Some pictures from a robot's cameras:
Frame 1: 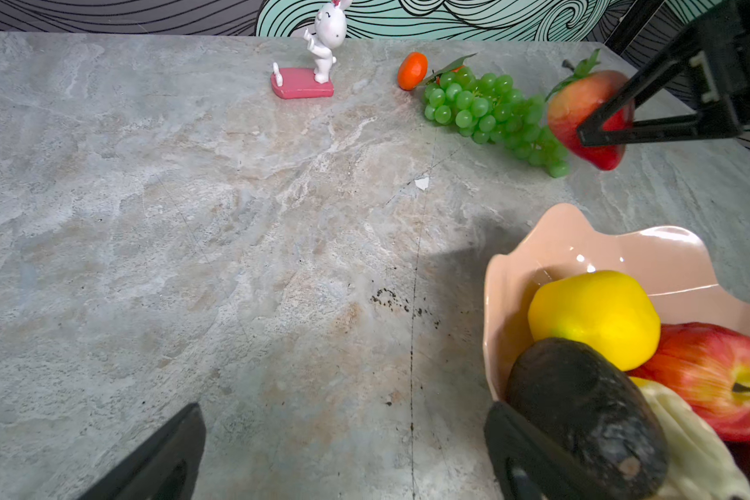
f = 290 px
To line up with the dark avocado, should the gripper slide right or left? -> right
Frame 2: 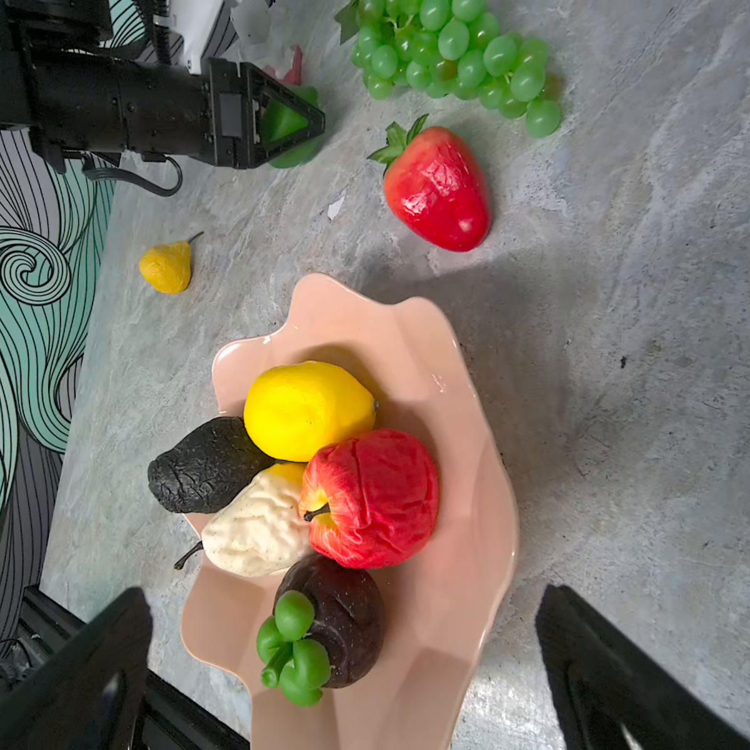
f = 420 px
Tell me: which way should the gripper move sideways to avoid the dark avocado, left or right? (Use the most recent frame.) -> right
